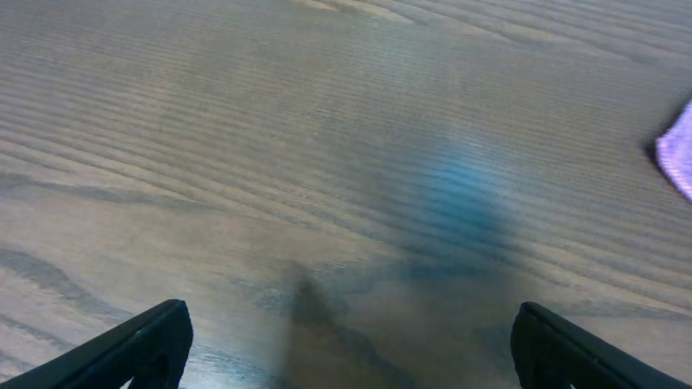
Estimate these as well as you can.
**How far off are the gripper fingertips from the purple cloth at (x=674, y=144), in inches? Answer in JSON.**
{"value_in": 9.8}

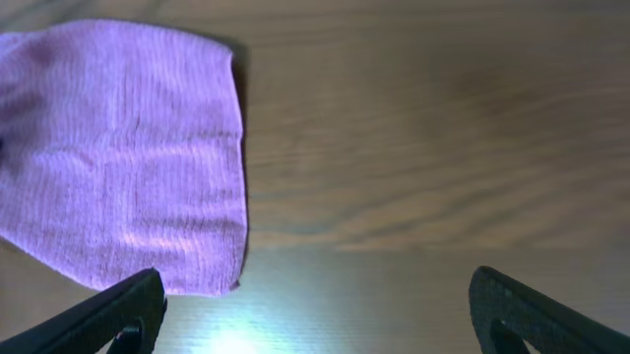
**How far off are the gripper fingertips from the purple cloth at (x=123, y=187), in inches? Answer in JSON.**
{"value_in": 10.9}

